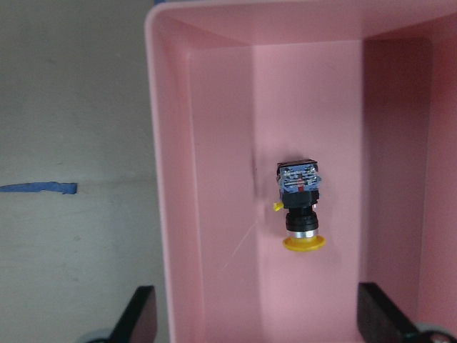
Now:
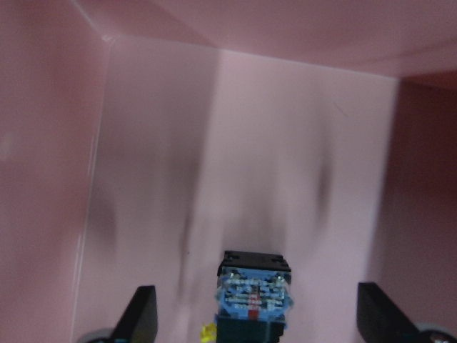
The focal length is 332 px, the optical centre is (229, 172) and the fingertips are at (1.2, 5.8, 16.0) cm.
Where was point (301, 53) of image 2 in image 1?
[301, 38]
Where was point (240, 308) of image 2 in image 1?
[293, 187]
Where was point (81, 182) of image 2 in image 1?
[188, 143]
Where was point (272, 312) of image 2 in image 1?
[311, 186]
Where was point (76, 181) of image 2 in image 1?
[186, 143]
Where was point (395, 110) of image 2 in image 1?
[363, 59]
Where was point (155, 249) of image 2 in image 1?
[236, 171]
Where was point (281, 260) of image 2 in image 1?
[310, 160]
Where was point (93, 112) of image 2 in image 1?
[187, 99]
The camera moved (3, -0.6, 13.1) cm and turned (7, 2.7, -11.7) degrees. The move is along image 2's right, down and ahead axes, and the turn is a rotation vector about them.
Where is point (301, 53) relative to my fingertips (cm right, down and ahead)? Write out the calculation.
Same point in image 1: (301, 38)
Lens distortion: small
With the camera's turn undone = (301, 38) rotated by (-7, -2.7, 11.7) degrees = (303, 99)
Shift in y = 99 - 53 = 46 px
Pixels from centre = 99 - 172 = -73 px
Depth = (focal length * move down - pixels from centre * move ahead) / shift = (332 * (-0.6) - (-73) * 13.1) / 46 = (-199.2 - (-956.3)) / 46 = 757.1 / 46 = 16.5 cm
Right of the camera = (x - centre x) * depth / focal length = (301 - 229) * 16.5 / 332 = 3.6 cm
Down from the camera = (y - centre y) * depth / focal length = (53 - 172) * 16.5 / 332 = -5.9 cm
From the fingertips = (right, down, depth) - fingertips = (3.6, -5.9, 16.5) - (1.2, 5.8, 16.0) = (2.4, -11.7, 0.5) cm
If I closed now, would that point be between the fingertips? no
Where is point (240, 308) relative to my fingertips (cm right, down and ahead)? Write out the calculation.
Same point in image 1: (293, 187)
Lens distortion: small
With the camera's turn undone = (293, 187) rotated by (-7, -2.7, 11.7) degrees = (269, 239)
Shift in y = 239 - 308 = -69 px
Pixels from centre = 239 - 172 = 67 px
Depth = (focal length * move down - pixels from centre * move ahead) / shift = (332 * (-0.6) - 67 * 13.1) / (-69) = (-199.2 - 877.7) / (-69) = -1076.9 / (-69) = 15.6 cm
Right of the camera = (x - centre x) * depth / focal length = (240 - 229) * 15.6 / 332 = 0.5 cm
Down from the camera = (y - centre y) * depth / focal length = (308 - 172) * 15.6 / 332 = 6.4 cm
From the fingertips = (right, down, depth) - fingertips = (0.5, 6.4, 15.6) - (1.2, 5.8, 16.0) = (-0.7, 0.6, -0.4) cm
If I closed now, would that point be between the fingertips? yes
